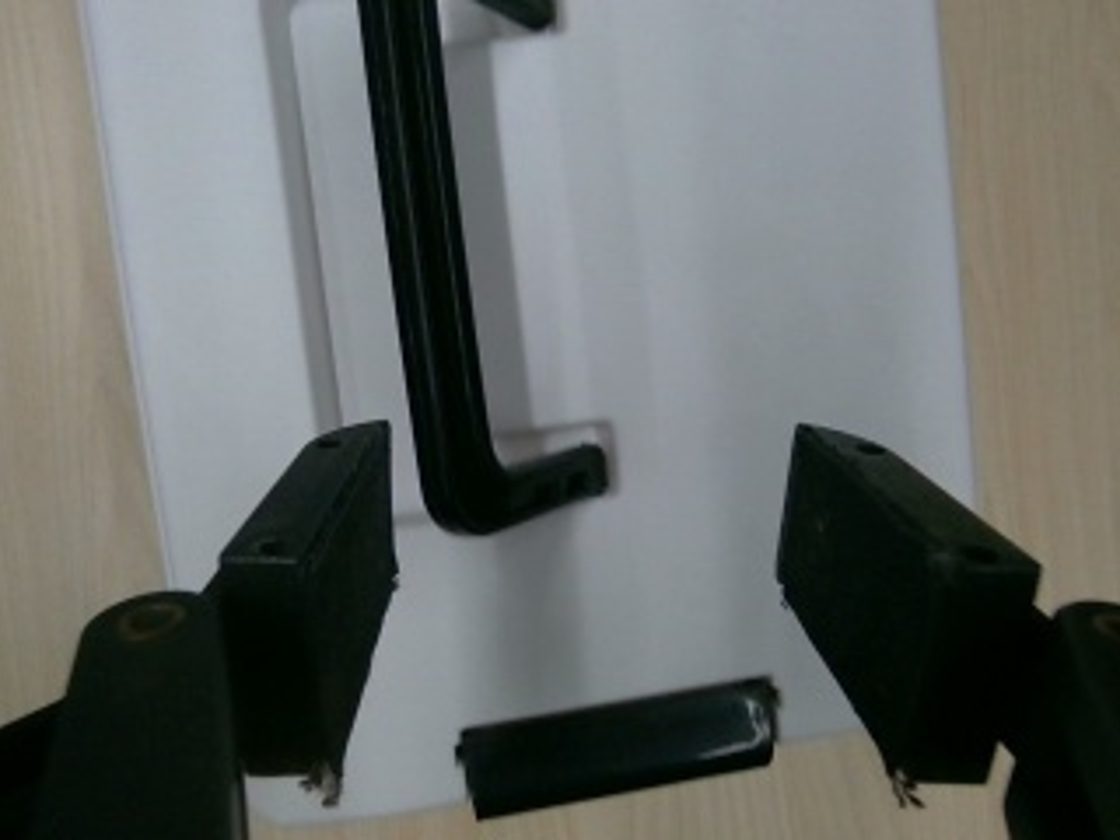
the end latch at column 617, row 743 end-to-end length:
6.7 centimeters
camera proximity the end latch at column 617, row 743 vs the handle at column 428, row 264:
the handle
